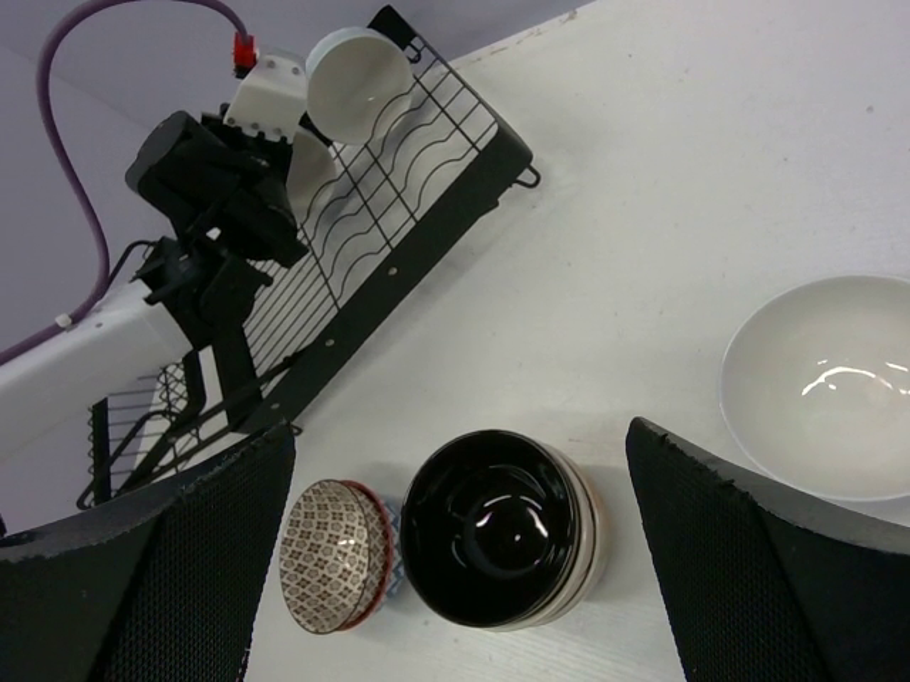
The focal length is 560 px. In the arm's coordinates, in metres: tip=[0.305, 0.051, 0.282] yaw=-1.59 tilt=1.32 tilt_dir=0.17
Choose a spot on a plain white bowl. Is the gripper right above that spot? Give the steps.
Plain white bowl: pixel (839, 384)
Going straight down, the gripper lands at: (718, 503)
Gap right in the picture ≈ 0.079 m
Gap up in the picture ≈ 0.063 m
Picture right, in the arm's axes = (cos(yaw), sin(yaw)) = (cos(-1.59), sin(-1.59)) = (-0.019, -1.000)
Picture up, in the arm's axes = (-sin(yaw), cos(yaw)) = (1.000, -0.019)
Move = gap right × picture right + gap up × picture up = 0.079 × (-0.019, -1.000) + 0.063 × (1.000, -0.019) = (0.061, -0.080) m
Target = tip + move = (0.305, 0.051) + (0.061, -0.080) = (0.366, -0.029) m
Distance to move = √(0.061² + (-0.080)²) = 0.101 m
Lined up (within 0.02 m)? 0.101 ≥ 0.02, so no
